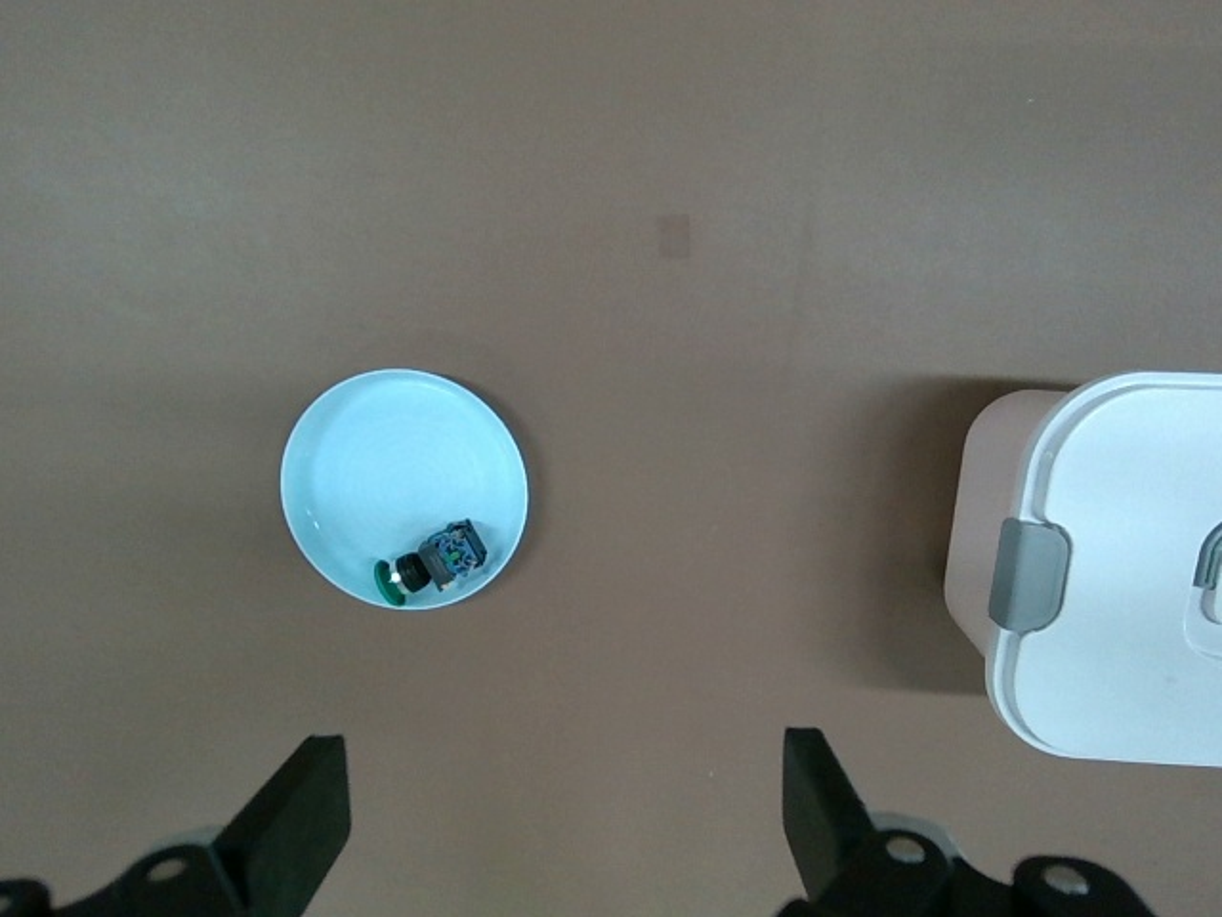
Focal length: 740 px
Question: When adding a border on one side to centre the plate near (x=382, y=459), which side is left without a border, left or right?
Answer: right

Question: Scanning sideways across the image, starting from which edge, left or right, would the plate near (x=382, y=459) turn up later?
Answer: right

